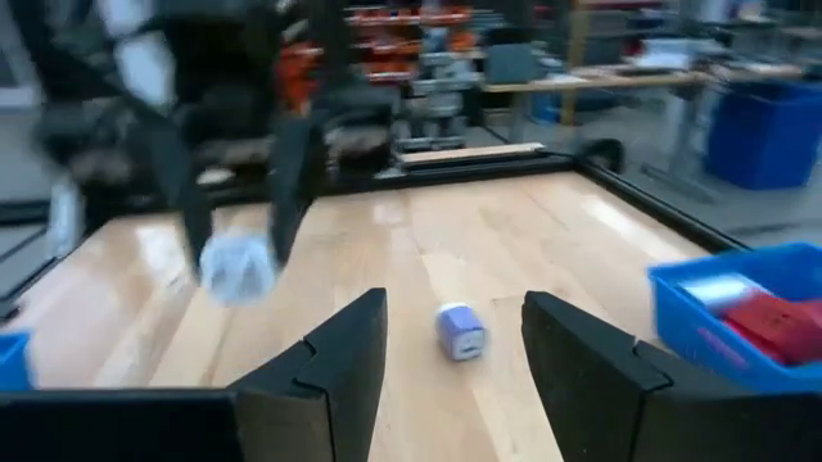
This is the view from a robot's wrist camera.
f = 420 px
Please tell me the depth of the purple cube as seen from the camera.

30.8 cm

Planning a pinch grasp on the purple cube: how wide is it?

3.6 cm

